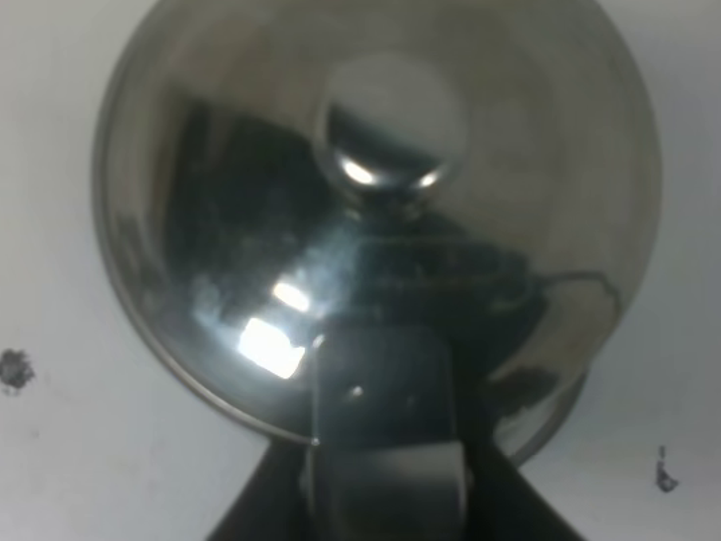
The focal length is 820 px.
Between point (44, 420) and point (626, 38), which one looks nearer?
point (44, 420)

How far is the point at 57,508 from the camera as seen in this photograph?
201 mm

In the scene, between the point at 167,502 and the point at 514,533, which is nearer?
the point at 514,533

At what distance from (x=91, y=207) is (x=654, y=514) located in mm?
164

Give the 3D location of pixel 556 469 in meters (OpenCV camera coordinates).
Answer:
(0.050, 0.051, 0.211)

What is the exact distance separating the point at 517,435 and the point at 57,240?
5.05 inches

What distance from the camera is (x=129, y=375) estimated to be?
0.677 ft

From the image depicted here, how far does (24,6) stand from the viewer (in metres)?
0.218

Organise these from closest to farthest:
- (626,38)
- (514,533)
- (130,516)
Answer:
(514,533)
(130,516)
(626,38)

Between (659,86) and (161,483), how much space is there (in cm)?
17.0

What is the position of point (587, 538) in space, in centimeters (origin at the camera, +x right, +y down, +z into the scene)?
(2.3, 2.8, 8.6)

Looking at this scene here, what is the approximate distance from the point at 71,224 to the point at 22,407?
4.7cm

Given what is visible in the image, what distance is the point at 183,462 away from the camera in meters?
0.205

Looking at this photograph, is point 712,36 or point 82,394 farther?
point 712,36

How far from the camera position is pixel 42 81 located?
215 mm

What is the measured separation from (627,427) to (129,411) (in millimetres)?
127

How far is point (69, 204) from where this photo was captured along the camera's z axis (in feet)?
0.693

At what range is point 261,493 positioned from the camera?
9.8cm

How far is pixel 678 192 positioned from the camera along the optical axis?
0.740 ft

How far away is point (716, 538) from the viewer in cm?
21.3

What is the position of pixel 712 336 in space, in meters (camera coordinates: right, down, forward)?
(0.093, 0.017, 0.220)

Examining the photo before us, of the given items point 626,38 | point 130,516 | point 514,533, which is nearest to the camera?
point 514,533
